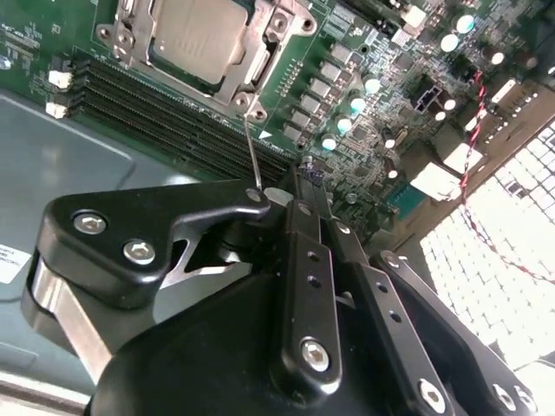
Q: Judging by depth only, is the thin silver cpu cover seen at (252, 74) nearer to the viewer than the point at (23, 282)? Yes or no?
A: No.
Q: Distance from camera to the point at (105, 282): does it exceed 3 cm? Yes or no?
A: Yes.
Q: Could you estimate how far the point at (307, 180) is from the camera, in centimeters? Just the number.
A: 15.2
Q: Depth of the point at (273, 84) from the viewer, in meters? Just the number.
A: 0.194
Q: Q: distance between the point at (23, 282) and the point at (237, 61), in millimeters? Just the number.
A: 143
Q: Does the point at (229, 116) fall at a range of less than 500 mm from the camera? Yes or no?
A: Yes.
